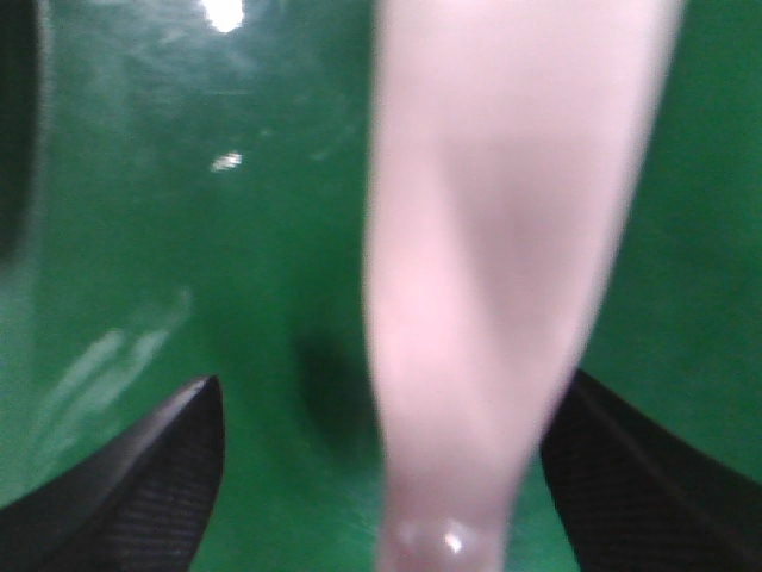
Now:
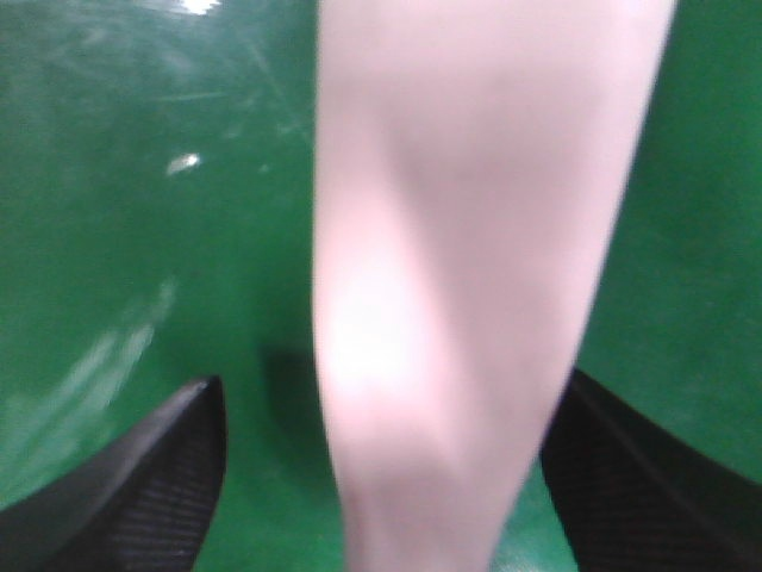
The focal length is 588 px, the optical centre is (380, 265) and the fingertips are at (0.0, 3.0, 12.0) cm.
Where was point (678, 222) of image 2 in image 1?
[682, 221]
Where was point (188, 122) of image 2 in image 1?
[247, 113]
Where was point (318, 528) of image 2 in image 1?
[343, 517]
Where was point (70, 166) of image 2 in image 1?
[143, 147]
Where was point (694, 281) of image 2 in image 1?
[697, 278]
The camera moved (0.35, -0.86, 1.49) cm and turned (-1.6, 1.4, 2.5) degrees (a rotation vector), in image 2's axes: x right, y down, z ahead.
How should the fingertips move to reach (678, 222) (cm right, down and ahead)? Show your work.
Same point in image 1: (682, 221)
Lens distortion: small
Corrected for the turn = (682, 221) rotated by (1.6, -1.4, -2.5) degrees = (662, 192)
Disparity in y = 192 - 222 = -30 px
Pixels from centre = 192 - 265 = -73 px
Depth = (focal length * move down - pixels from centre * move ahead) / disparity = (588 * (-0.86) - (-73) * 1.49) / (-30) = (-505.68 - (-108.77)) / (-30) = -396.91 / (-30) = 13.2 cm
Right of the camera = (x - centre x) * depth / focal length = (678 - 380) * 13.2 / 588 = 6.7 cm
Down from the camera = (y - centre y) * depth / focal length = (222 - 265) * 13.2 / 588 = -1.0 cm
From the fingertips = (right, down, depth) - fingertips = (6.7, -1.0, 13.2) - (0.0, 3.0, 12.0) = (6.7, -4.0, 1.2) cm
Would the fingertips close on that exact spot? no
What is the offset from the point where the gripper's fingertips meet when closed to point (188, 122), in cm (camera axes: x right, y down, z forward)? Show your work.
Same point in image 1: (247, 113)
Lens distortion: small
Corrected for the turn = (247, 113) rotated by (1.6, -1.4, -2.5) degrees = (224, 101)
Disparity in x = 224 - 188 = 36 px
Pixels from centre = 224 - 380 = -156 px
Depth = (focal length * move right - pixels from centre * move ahead) / disparity = (588 * 0.35 - (-156) * 1.49) / 36 = (205.8 - (-232.44)) / 36 = 438.24 / 36 = 12.2 cm
Right of the camera = (x - centre x) * depth / focal length = (188 - 380) * 12.2 / 588 = -4.0 cm
Down from the camera = (y - centre y) * depth / focal length = (122 - 265) * 12.2 / 588 = -3.0 cm
From the fingertips = (right, down, depth) - fingertips = (-4.0, -3.0, 12.2) - (0.0, 3.0, 12.0) = (-4.0, -6.0, 0.2) cm
Would the fingertips close on that exact spot? no
